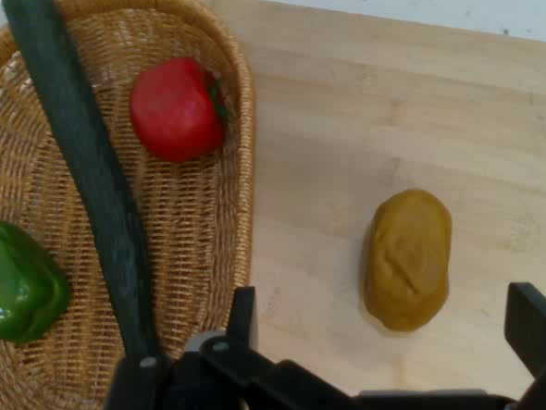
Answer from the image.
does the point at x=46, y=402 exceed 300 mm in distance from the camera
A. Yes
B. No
A. Yes
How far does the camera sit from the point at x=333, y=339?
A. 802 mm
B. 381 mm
B. 381 mm
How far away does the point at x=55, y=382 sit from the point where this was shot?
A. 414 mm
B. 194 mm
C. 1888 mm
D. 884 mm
A. 414 mm
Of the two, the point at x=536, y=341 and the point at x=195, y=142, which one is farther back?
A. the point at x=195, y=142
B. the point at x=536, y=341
A. the point at x=195, y=142
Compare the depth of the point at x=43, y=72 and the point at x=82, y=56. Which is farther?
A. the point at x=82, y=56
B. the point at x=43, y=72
A. the point at x=82, y=56
